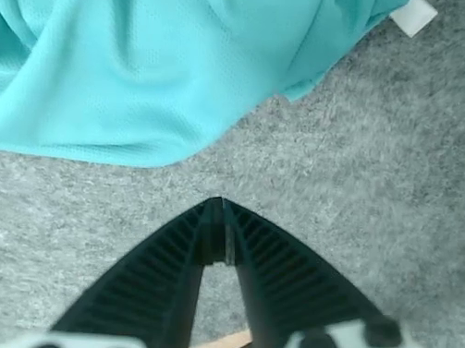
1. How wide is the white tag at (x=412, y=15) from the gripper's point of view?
1.3 centimeters.
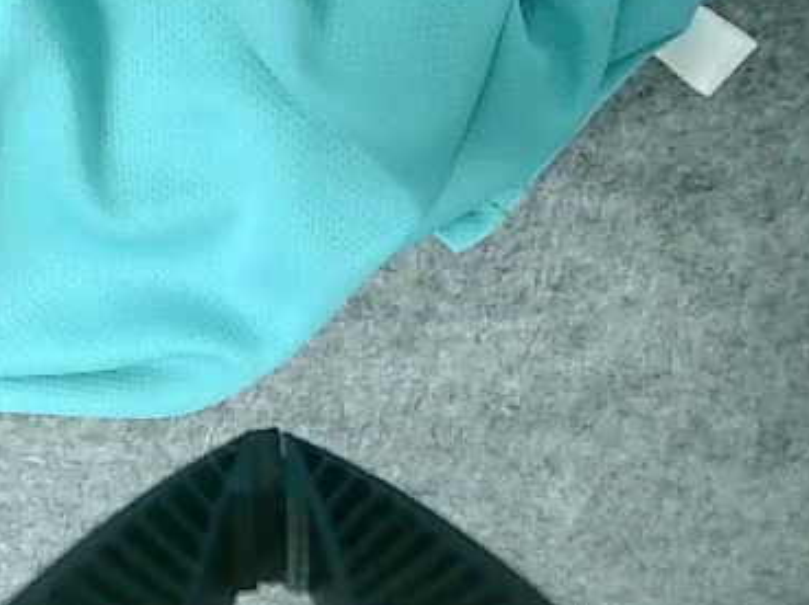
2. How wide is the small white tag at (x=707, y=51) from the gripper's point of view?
1.3 centimeters.
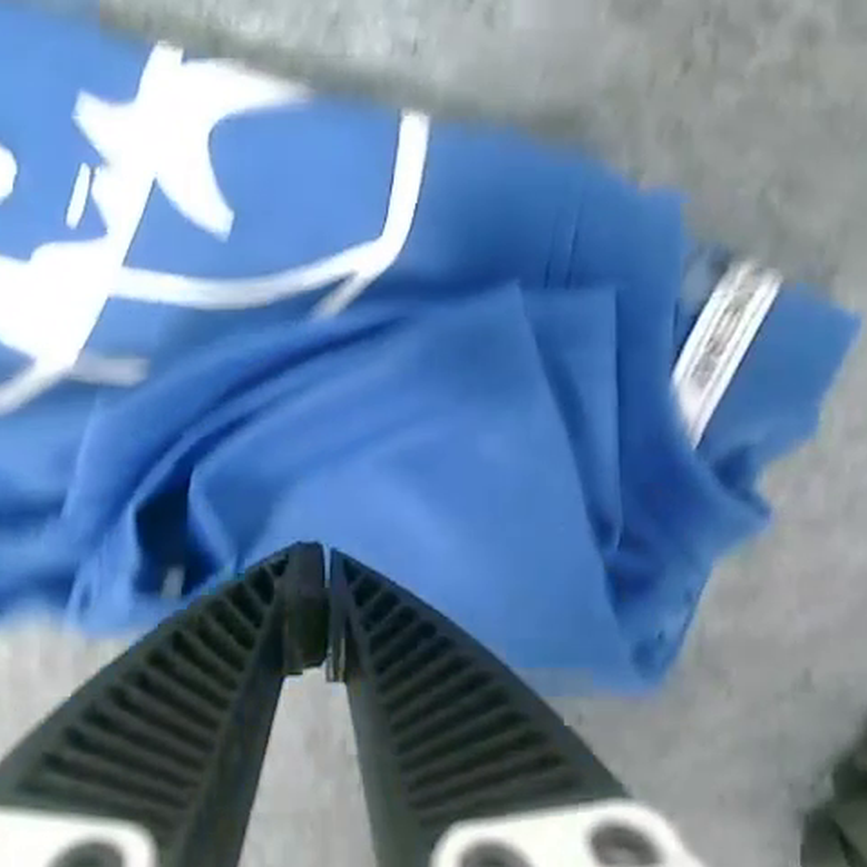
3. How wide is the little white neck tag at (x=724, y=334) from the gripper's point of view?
1.3 centimeters.
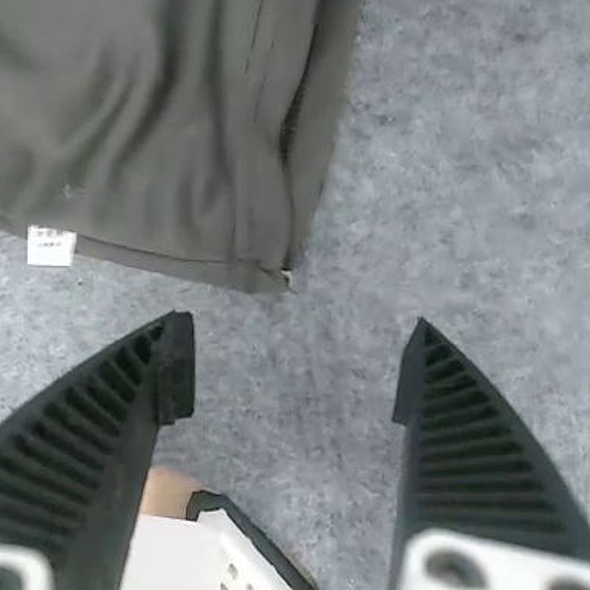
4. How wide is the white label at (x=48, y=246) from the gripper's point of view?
1.7 centimeters.
